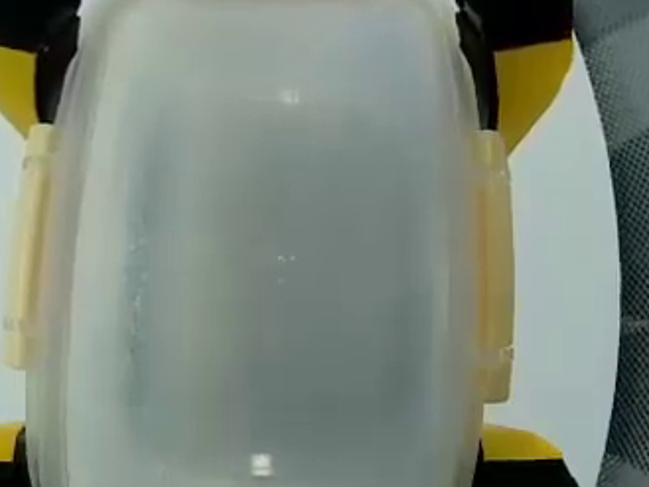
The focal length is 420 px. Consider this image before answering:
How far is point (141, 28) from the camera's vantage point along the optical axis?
12.7cm

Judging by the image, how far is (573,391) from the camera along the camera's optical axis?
15.6cm

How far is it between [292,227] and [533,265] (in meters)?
0.106

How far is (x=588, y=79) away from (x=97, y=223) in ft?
0.801

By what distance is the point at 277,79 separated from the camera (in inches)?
5.43

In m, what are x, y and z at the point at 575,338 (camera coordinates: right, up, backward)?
(0.114, -0.042, -0.160)

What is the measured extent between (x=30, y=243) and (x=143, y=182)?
5.4 centimetres

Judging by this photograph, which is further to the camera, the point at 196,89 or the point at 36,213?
the point at 196,89

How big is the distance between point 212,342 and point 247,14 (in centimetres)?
11.6

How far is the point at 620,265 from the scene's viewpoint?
0.553 feet

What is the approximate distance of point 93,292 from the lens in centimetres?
11.9

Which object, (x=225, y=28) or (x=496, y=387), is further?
(x=225, y=28)

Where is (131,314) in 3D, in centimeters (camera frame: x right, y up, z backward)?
(-6.2, -2.3, -12.3)

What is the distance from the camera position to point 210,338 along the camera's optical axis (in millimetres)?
126

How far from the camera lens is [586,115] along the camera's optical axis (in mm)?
179

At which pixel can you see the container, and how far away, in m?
[257, 290], 0.129 m

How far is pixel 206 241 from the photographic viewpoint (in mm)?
130
